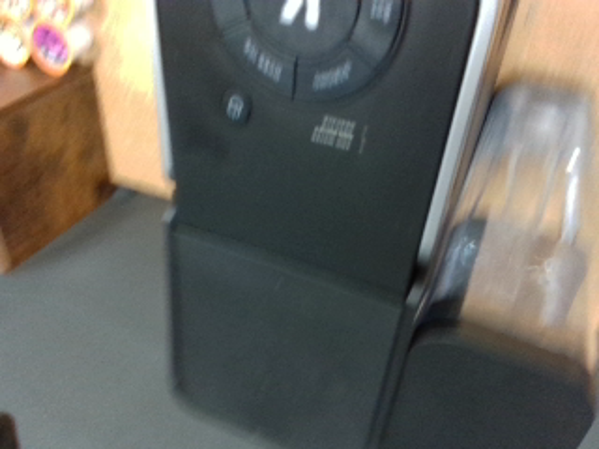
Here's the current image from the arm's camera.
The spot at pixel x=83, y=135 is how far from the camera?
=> In this image, the depth of the spot at pixel x=83, y=135 is roughly 63.7 centimeters.
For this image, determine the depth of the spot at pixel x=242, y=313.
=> From the lens, the spot at pixel x=242, y=313 is about 27.4 centimeters away.
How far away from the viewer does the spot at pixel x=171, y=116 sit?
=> From where the picture was taken, the spot at pixel x=171, y=116 is about 22.9 centimeters away.
